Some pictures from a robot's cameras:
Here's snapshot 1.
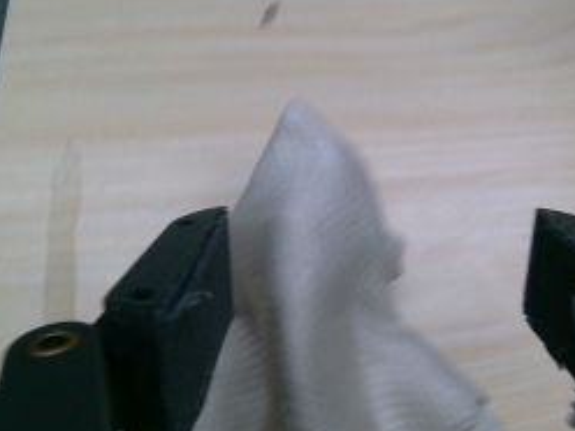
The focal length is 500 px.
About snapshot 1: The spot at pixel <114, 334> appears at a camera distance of 6.9 cm.
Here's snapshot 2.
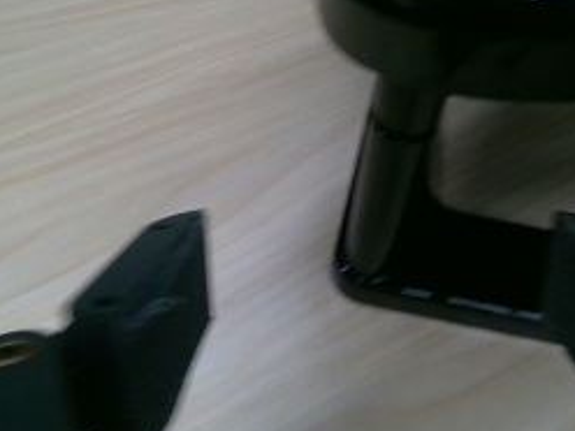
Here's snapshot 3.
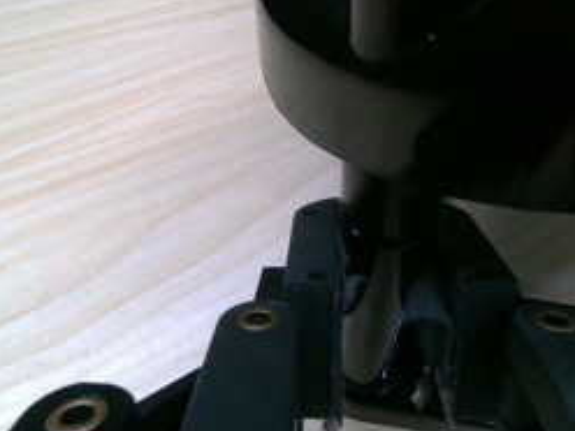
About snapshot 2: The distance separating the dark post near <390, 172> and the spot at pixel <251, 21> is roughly 16.9 cm.
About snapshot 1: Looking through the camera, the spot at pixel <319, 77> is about 21.0 cm away.
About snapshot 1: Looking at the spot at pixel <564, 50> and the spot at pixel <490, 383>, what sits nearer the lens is the spot at pixel <490, 383>.
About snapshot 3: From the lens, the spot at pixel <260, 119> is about 21.0 cm away.
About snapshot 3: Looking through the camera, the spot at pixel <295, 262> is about 8.3 cm away.
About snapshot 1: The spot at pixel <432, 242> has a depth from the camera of 17.6 cm.
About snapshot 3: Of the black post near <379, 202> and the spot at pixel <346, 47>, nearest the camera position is the spot at pixel <346, 47>.
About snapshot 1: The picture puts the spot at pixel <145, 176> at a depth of 18.6 cm.
